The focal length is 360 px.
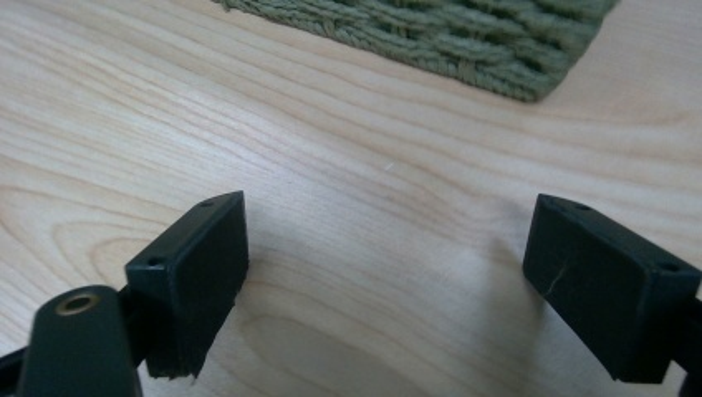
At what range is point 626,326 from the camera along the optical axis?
0.062 m

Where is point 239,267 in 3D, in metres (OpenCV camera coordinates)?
(-0.027, 0.017, 0.088)

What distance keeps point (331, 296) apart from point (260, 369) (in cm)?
2.7

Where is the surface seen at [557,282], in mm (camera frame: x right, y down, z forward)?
(45, 18, 79)

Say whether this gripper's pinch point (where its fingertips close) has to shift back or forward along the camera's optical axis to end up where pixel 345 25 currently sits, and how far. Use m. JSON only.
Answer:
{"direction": "forward", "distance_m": 0.024}

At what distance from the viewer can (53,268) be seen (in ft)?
0.347

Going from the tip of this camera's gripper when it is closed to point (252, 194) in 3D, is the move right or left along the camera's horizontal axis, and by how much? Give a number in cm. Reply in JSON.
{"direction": "left", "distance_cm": 4.0}

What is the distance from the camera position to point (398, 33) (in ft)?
0.422

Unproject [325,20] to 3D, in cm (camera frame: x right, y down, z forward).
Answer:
(-1.0, -6.8, 13.8)

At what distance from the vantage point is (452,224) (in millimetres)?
109

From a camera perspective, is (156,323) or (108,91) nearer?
(156,323)

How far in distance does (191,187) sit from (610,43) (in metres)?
0.169

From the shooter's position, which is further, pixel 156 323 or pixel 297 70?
pixel 297 70

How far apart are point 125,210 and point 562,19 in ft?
0.467

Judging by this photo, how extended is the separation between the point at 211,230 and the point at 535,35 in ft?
0.351

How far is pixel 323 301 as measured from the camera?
10.2cm

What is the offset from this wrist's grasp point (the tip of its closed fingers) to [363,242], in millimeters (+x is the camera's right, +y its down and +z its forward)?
(-5, 7, -5)

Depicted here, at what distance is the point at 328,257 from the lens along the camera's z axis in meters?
0.106

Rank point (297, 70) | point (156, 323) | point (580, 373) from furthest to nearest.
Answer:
point (297, 70), point (580, 373), point (156, 323)

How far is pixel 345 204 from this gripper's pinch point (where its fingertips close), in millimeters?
11

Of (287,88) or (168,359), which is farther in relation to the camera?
(287,88)

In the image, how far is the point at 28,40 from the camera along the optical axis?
0.145m

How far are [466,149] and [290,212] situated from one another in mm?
61

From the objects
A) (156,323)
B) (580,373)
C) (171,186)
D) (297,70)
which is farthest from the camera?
(297,70)

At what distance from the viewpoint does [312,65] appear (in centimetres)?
13.8

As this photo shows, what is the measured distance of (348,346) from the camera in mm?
97

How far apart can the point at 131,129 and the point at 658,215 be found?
0.565ft
